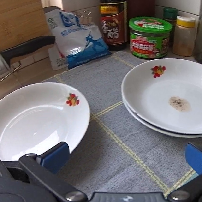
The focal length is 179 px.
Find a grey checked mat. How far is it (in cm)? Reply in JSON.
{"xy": [120, 132], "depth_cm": 24.5}
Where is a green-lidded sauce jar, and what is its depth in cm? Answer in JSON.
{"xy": [150, 37], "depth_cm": 37.8}
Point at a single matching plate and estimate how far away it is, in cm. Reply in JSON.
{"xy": [34, 120], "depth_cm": 25.4}
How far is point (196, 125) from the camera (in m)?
0.241
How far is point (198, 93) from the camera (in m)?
0.293
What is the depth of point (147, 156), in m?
0.216
